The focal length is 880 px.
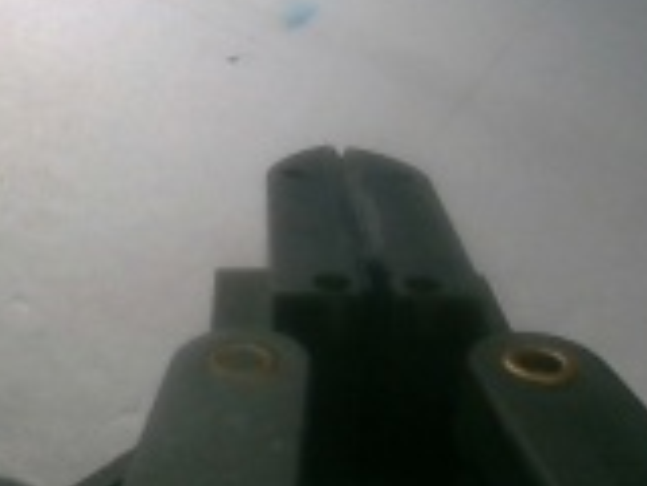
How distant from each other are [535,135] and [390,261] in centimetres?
11.9

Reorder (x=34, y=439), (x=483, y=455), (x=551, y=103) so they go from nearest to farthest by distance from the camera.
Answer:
(x=483, y=455), (x=34, y=439), (x=551, y=103)

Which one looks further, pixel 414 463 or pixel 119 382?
pixel 119 382

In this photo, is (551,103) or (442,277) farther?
(551,103)

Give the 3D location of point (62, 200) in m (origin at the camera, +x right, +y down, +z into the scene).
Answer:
(-0.051, -0.008, 0.168)

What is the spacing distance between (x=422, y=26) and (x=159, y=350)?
10.7 cm

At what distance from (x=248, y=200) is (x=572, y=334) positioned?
0.064m

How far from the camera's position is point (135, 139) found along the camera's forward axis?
0.589ft

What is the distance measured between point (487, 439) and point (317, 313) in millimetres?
18

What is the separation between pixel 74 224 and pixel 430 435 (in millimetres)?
105

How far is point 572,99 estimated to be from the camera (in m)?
0.195

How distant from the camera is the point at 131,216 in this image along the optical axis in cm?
16.6

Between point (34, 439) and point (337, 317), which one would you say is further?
point (34, 439)

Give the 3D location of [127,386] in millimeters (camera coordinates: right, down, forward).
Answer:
(-32, 23, 142)

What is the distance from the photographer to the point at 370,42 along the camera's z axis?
0.205 m

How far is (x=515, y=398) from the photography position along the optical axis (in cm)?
6.6

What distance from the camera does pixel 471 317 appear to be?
76mm

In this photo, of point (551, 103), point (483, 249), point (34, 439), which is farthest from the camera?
point (551, 103)

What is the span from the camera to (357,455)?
0.077 metres

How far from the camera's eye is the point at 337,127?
186 mm

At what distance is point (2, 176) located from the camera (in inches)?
6.71

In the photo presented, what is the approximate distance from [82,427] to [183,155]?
6.2cm

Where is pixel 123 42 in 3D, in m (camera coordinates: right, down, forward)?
(-0.047, -0.047, 0.200)
